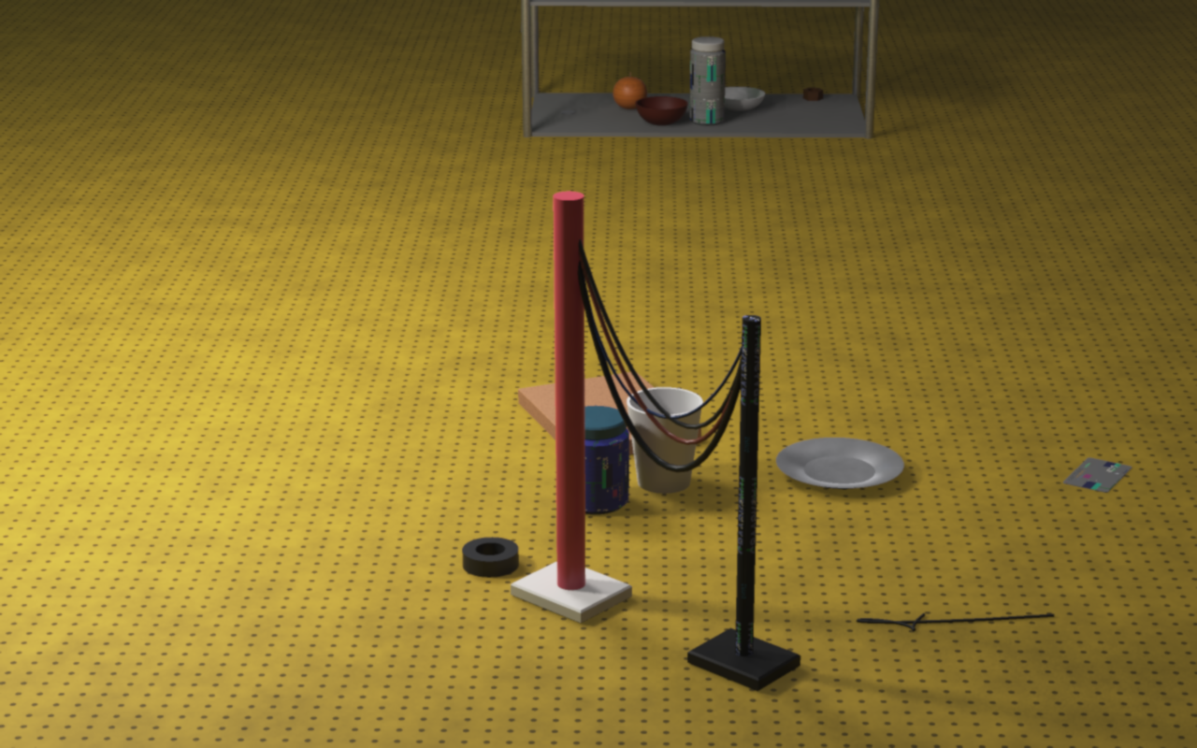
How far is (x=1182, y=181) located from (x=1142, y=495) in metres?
1.29

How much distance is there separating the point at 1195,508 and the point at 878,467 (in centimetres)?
36.0

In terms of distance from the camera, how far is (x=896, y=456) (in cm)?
273.3

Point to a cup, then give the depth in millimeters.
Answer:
(661, 443), 2640 millimeters

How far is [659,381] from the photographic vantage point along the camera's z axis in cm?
299.5

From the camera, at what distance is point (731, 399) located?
2.20 m

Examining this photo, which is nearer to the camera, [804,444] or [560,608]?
[560,608]

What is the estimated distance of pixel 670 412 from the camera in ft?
8.88

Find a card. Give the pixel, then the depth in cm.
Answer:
(1097, 475), 271.4 cm

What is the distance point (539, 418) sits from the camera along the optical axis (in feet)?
9.38

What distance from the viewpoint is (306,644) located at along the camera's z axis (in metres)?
2.33

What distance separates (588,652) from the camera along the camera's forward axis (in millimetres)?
2315

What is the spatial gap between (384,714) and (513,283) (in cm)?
124.1

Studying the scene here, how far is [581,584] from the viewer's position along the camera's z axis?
2411mm

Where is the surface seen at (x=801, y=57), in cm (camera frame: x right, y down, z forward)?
(40.1, -62.5, 462.5)

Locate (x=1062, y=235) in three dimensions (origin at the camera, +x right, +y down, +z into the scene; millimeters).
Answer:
(705, -211, 3560)

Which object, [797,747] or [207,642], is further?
[207,642]

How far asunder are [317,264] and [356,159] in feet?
1.82

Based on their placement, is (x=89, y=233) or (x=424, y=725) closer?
(x=424, y=725)
